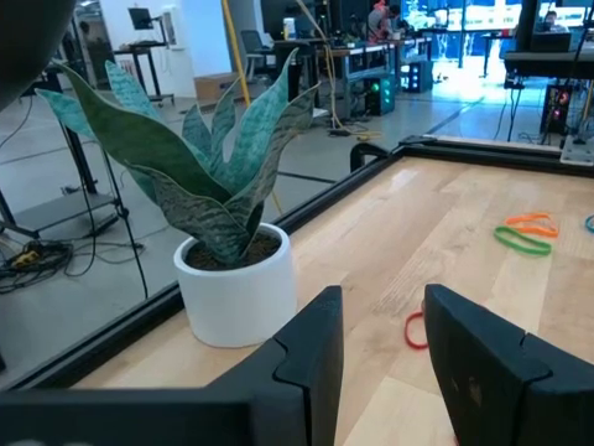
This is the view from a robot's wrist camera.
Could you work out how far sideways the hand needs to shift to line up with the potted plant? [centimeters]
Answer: Should be 10.5 cm to the left.
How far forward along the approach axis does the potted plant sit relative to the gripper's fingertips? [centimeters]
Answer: About 17.6 cm, forward only.
